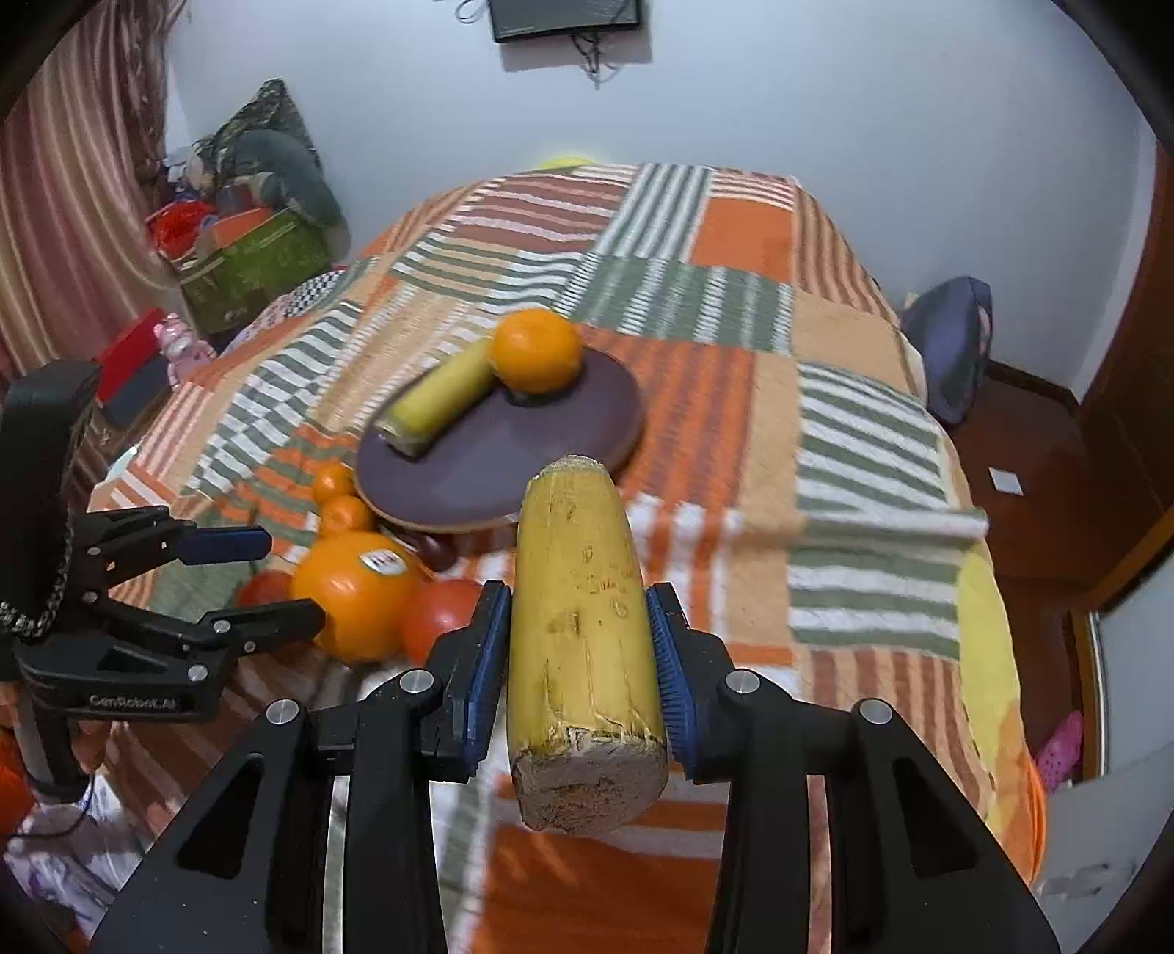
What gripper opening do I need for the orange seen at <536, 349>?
Maybe 6.2cm.
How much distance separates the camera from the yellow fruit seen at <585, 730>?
I'd estimate 7.5cm.
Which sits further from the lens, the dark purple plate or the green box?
The green box, it's more distant.
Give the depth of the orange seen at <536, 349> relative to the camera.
Its depth is about 28.8cm.
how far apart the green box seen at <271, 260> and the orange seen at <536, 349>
It's about 147.6cm.
